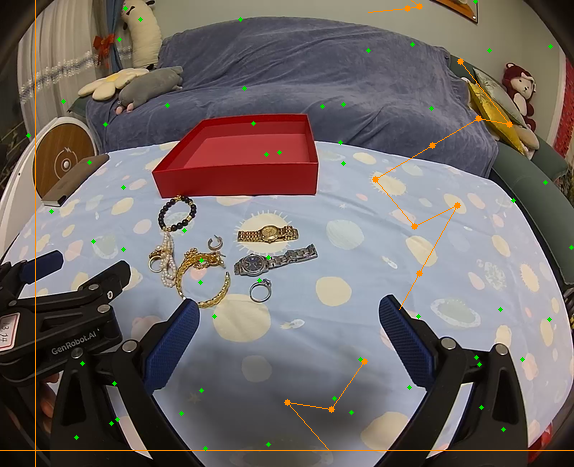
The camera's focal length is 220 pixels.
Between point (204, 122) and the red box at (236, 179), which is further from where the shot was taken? point (204, 122)
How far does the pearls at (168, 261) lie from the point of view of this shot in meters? 0.216 meters
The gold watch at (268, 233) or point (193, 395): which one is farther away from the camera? the gold watch at (268, 233)
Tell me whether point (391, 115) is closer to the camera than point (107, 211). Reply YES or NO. NO
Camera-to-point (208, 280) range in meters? 0.208 meters
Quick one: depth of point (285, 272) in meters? 0.218 meters
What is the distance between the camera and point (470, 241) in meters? 0.248 meters
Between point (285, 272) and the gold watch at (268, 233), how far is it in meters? 0.054 meters
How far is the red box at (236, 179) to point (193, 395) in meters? 0.253 meters
